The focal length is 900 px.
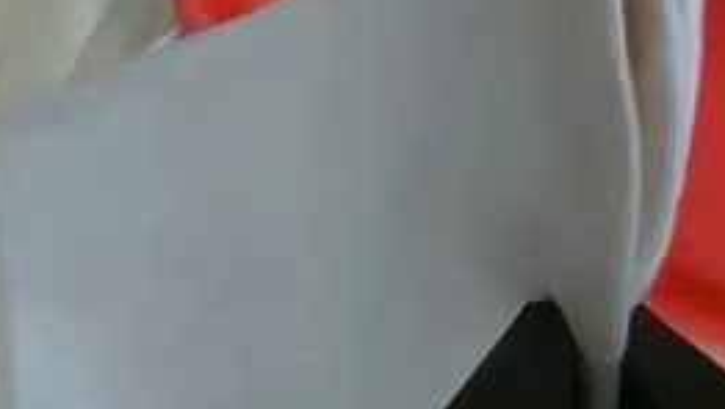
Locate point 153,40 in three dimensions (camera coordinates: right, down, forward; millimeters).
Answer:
(-62, -50, 280)

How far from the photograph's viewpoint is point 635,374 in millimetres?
79

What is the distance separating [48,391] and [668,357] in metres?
0.200

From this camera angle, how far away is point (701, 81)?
0.285 meters

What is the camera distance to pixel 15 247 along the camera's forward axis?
0.860 ft

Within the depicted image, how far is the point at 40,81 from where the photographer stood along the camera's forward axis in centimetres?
27.7

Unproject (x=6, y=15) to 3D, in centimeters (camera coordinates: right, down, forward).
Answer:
(-10.3, -5.6, 28.0)

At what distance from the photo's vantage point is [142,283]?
0.738ft

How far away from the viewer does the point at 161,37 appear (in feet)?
0.919

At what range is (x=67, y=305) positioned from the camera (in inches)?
9.66

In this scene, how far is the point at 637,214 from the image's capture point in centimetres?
10.0

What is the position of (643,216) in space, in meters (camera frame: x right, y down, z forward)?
(0.032, 0.001, 0.100)

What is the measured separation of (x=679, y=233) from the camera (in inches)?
10.90
